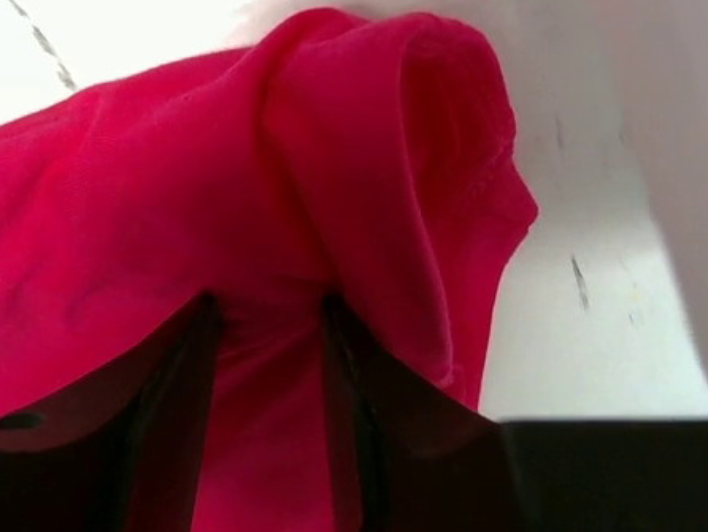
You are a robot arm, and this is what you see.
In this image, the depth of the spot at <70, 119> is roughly 12 centimeters.
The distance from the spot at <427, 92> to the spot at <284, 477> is 10 centimeters.
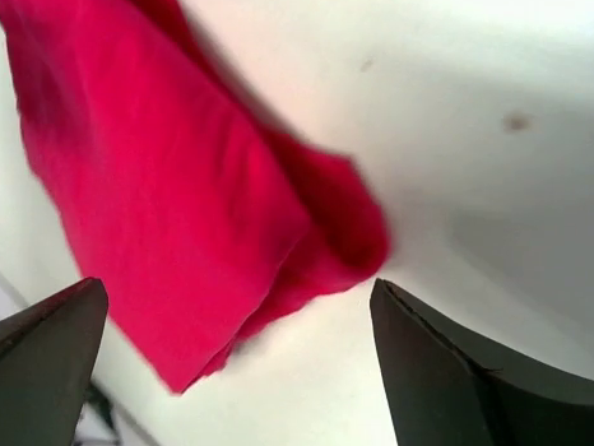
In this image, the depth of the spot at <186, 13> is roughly 23 centimeters.
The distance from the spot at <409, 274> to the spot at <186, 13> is 16 centimeters.
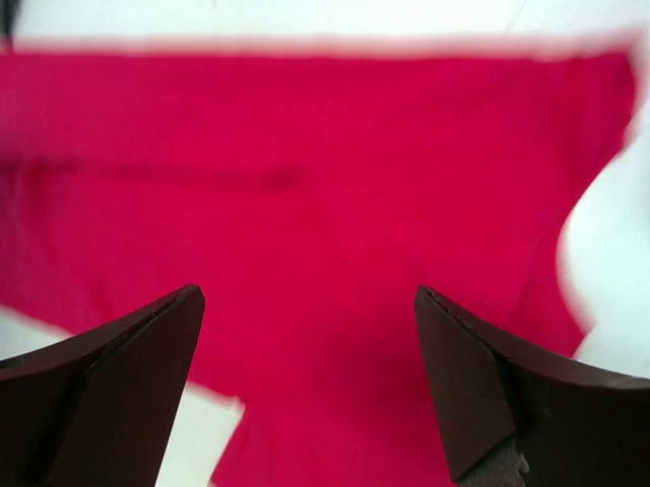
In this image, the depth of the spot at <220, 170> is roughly 35 centimeters.
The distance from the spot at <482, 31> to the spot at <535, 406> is 30 centimeters.
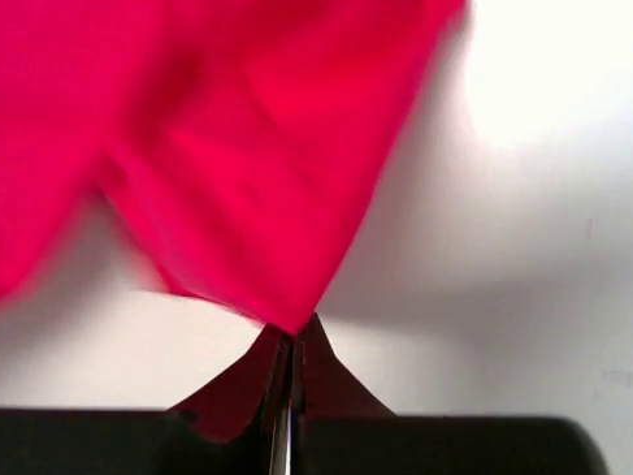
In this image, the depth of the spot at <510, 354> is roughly 22 centimeters.
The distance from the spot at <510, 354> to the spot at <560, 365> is 2 centimeters.
